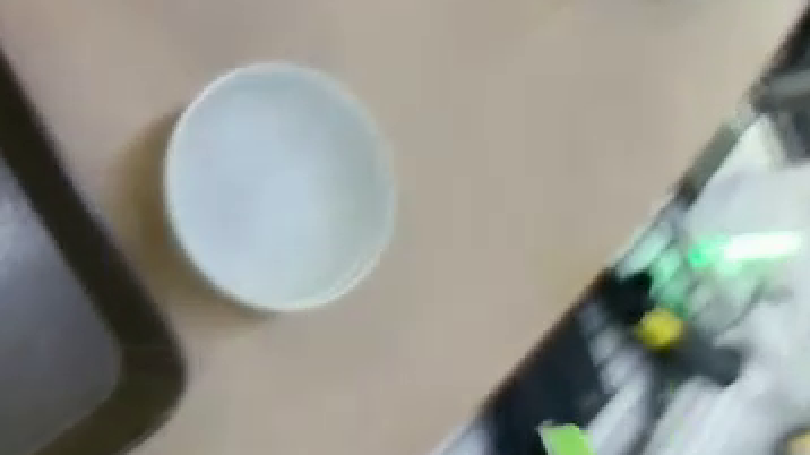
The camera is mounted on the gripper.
- Which half, bottom or top, does the white bowl at column 283, row 186 occupy after the frame is given a three-quarter turn clockwise?
- Bottom
- Suppose the white bowl at column 283, row 186 gets bumped rightward in the photo. Does that move it toward the centre?
- Yes
